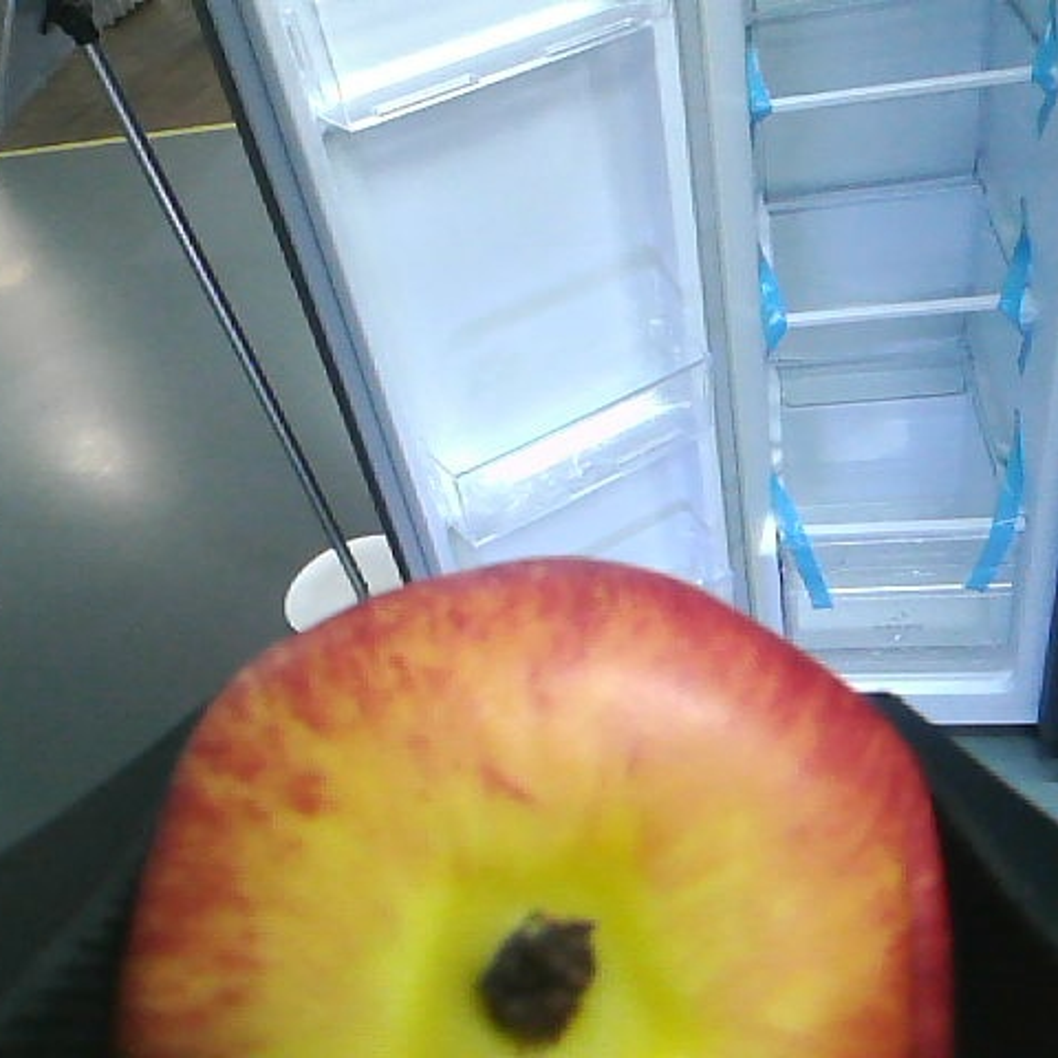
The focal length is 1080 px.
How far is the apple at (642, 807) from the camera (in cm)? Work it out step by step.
Real size ≈ 6.1 cm
Opposite edges: (166, 807), (929, 807)
Apparent size = 929 - 166 = 763 px
Depth = focal length × real size / apparent size = 1080 × 6.1 / 763 = 8.6 cm
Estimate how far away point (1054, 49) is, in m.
1.05
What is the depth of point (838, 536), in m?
1.36
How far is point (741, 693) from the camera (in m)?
0.09
